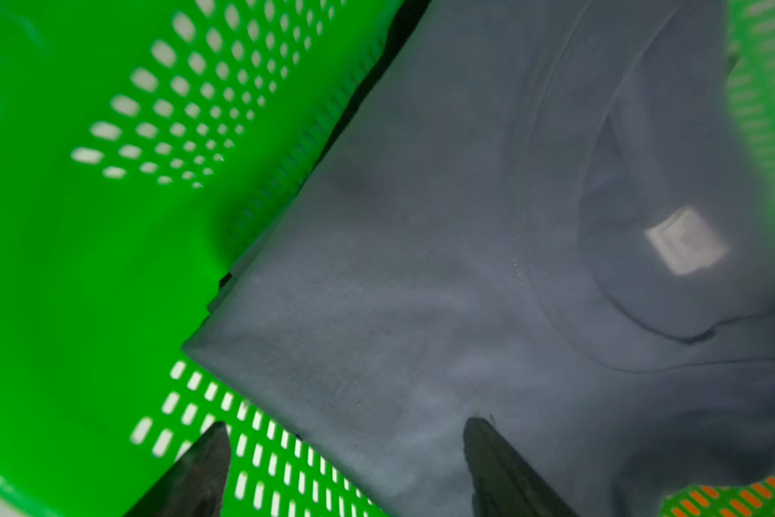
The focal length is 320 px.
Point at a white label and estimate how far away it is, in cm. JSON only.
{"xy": [690, 247], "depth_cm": 14.4}
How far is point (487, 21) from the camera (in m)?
0.12
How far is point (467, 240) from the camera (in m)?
0.14
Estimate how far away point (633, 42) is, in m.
0.12
